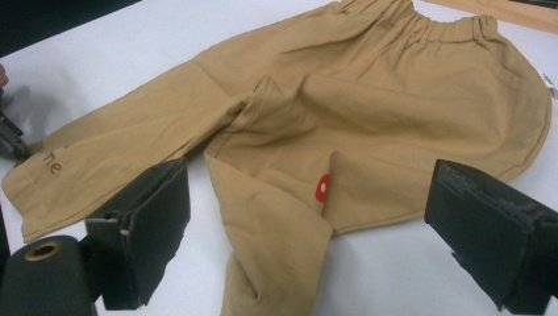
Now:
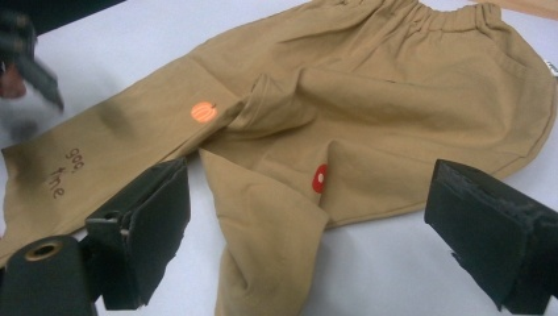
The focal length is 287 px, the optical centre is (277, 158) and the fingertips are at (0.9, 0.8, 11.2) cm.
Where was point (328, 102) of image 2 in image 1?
[329, 109]
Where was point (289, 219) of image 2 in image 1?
[293, 228]
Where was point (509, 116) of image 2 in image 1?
[505, 125]
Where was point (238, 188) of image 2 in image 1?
[244, 197]
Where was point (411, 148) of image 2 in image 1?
[410, 157]
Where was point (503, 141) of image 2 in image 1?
[499, 150]
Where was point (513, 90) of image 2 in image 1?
[509, 100]
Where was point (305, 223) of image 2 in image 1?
[311, 233]
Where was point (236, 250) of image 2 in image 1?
[243, 259]
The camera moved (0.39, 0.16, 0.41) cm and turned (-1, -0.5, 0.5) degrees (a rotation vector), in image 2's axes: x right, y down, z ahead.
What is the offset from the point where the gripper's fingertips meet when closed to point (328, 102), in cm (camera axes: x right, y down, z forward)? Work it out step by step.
In image 1: (329, 109)
Lens distortion: small
Corrected for the turn = (329, 109) rotated by (1, 0.5, -0.5) degrees = (331, 103)
Shift in x = 331 − 328 = 3 px, too small to triangulate
Estimated depth ≈ 22.5 cm
Right of the camera = (x − centre x) × depth ÷ focal length = (328 − 277) × 22.5 ÷ 287 = 4.0 cm
Down from the camera = (y − centre y) × depth ÷ focal length = (102 − 158) × 22.5 ÷ 287 = -4.4 cm
From the fingertips = (right, down, depth) − fingertips = (4.0, -4.4, 22.5) − (0.9, 0.8, 11.2) = (3.1, -5.2, 11.3) cm
If I closed now, would that point be between the fingertips? no
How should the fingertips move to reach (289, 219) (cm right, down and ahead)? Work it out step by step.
In image 1: (293, 228)
Lens distortion: small
Corrected for the turn = (293, 228) rotated by (1, 0.5, -0.5) degrees = (296, 223)
Shift in x = 296 − 289 = 7 px, too small to triangulate
Estimated depth ≈ 17.1 cm
Right of the camera = (x − centre x) × depth ÷ focal length = (289 − 277) × 17.1 ÷ 287 = 0.7 cm
Down from the camera = (y − centre y) × depth ÷ focal length = (219 − 158) × 17.1 ÷ 287 = 3.6 cm
From the fingertips = (right, down, depth) − fingertips = (0.7, 3.6, 17.1) − (0.9, 0.8, 11.2) = (-0.2, 2.8, 5.9) cm
If I closed now, would that point be between the fingertips? no
